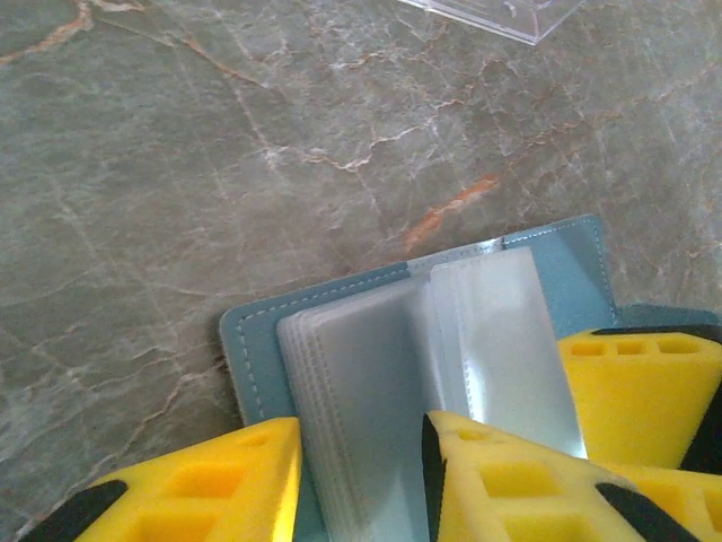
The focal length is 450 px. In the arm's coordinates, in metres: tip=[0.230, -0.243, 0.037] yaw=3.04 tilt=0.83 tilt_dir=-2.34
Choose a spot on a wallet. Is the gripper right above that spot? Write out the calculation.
Wallet: pixel (287, 341)
Where the gripper would land: (341, 430)
Gap right in the picture: about -0.010 m
Gap up in the picture: about 0.020 m
Picture right, in the arm's axes = (cos(yaw), sin(yaw)) = (cos(3.04), sin(3.04)) = (-0.995, 0.101)
Picture up, in the arm's axes = (-sin(yaw), cos(yaw)) = (-0.101, -0.995)
Move = gap right * picture right + gap up * picture up = -0.010 * (-0.995, 0.101) + 0.020 * (-0.101, -0.995) = (0.008, -0.021) m
Target = tip + move = (0.230, -0.243) + (0.008, -0.021) = (0.238, -0.264) m
Distance to move = sqrt(0.008^2 + (-0.021)^2) = 0.022 m
Lined up (within 0.02 m)? 0.022 >= 0.02, so no
